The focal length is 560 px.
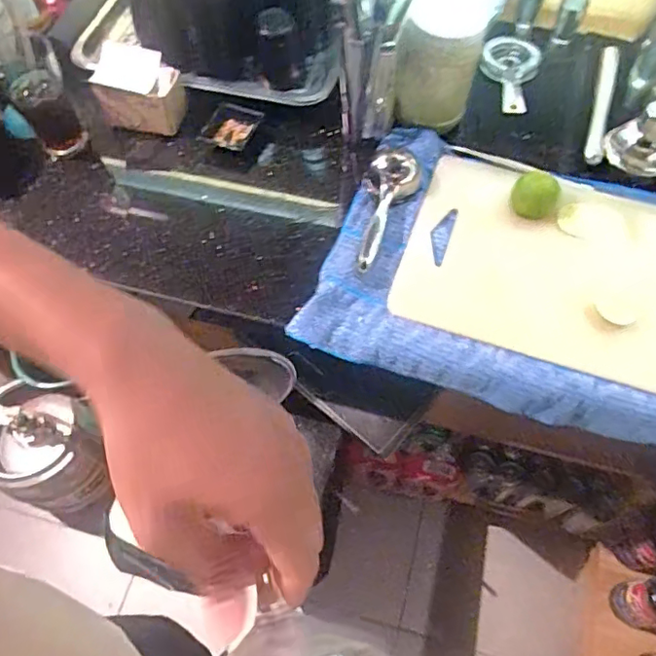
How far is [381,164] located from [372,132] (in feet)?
0.274

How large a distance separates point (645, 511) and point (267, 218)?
902 mm

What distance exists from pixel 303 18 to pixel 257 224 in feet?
1.489

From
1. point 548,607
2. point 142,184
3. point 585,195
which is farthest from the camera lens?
point 548,607

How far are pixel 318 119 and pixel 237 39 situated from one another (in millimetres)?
155

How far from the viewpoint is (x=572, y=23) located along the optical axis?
778 millimetres

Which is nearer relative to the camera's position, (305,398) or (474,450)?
(305,398)

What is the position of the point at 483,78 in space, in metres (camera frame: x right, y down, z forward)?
(0.221, -0.356, 0.800)

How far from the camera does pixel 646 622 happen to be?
3.381ft

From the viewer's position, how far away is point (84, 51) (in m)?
0.801

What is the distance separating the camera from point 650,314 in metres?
0.640

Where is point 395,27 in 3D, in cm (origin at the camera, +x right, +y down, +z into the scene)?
(7.8, -34.7, 64.9)

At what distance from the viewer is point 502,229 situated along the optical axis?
69.4cm

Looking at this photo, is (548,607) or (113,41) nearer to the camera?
(113,41)

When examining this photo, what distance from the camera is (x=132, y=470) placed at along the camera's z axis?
23.3 centimetres

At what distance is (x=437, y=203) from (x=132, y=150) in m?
0.436

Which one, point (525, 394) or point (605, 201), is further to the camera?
point (605, 201)

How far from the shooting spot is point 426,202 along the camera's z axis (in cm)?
71.7

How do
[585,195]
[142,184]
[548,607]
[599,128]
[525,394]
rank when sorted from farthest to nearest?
[548,607] → [142,184] → [599,128] → [585,195] → [525,394]

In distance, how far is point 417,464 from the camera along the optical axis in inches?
43.37

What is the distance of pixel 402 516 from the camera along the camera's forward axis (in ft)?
4.119

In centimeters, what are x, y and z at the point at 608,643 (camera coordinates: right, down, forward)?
(55.9, 62.9, 111.8)

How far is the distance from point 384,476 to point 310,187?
590mm
